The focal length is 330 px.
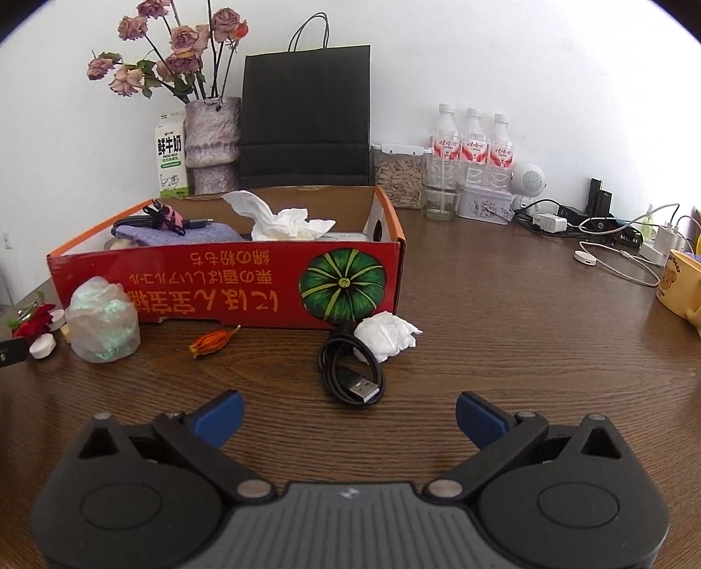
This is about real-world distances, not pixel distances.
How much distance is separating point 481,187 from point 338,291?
1.581 feet

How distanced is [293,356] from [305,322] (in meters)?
0.031

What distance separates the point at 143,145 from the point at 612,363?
1.021 m

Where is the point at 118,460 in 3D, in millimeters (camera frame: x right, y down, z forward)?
(-52, 32, 53)

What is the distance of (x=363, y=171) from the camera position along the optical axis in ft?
1.864

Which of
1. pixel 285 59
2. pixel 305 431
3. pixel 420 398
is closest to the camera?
pixel 305 431

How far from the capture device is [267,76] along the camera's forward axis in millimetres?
491

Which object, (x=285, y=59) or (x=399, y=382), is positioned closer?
(x=399, y=382)

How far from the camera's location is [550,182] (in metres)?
0.629

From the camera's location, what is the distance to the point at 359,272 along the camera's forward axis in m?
0.216

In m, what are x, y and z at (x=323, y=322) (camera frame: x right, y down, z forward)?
(-0.021, 0.005, 0.239)

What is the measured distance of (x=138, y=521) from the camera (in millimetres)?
39

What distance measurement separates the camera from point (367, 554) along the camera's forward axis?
0.039 meters

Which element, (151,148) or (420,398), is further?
(151,148)

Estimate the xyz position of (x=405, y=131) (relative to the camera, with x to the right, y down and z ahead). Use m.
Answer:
(0.117, -0.398, 0.617)

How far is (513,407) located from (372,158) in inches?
20.89

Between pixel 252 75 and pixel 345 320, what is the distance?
57.0cm

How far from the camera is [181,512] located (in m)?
0.044

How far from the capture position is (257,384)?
19.4 centimetres

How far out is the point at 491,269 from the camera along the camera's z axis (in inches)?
14.39

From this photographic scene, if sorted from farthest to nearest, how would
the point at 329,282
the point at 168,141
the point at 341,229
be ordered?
1. the point at 168,141
2. the point at 341,229
3. the point at 329,282

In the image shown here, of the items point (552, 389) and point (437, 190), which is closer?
point (552, 389)

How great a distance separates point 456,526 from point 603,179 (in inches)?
36.43
